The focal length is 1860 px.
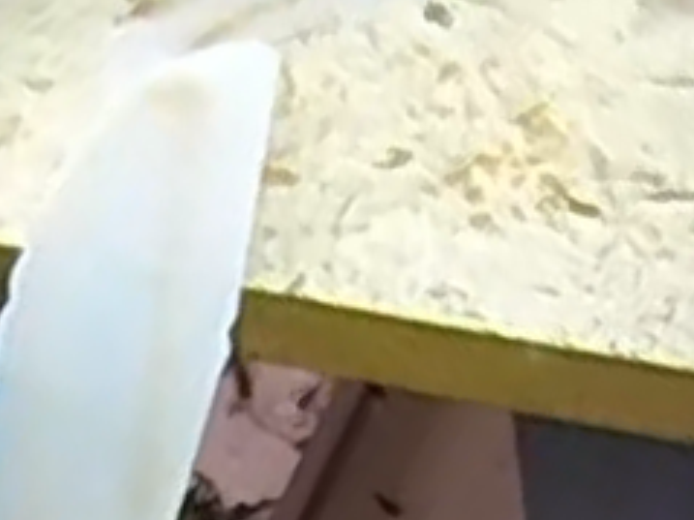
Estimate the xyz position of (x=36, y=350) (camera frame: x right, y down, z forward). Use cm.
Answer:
(-9.9, 2.9, 61.4)

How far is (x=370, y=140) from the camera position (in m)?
0.671

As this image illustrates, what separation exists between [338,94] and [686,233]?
0.149 metres

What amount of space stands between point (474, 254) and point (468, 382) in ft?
0.139

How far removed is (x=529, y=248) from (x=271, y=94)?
0.110 m

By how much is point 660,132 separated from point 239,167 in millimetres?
147

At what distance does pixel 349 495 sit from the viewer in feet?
4.931

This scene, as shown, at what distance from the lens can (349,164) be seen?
662 millimetres

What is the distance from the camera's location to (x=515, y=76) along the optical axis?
68.0cm

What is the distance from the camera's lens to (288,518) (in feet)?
4.929

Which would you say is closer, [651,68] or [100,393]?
[100,393]

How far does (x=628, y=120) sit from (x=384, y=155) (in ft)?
0.288

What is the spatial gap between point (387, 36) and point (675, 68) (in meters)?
0.113

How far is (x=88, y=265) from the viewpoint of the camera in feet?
2.046

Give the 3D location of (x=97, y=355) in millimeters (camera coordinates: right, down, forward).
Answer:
(-79, 30, 608)

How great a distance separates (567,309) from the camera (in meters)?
0.595

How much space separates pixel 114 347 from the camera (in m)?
0.608

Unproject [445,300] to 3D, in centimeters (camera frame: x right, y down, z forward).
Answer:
(3.2, 1.3, 60.5)

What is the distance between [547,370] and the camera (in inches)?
23.38
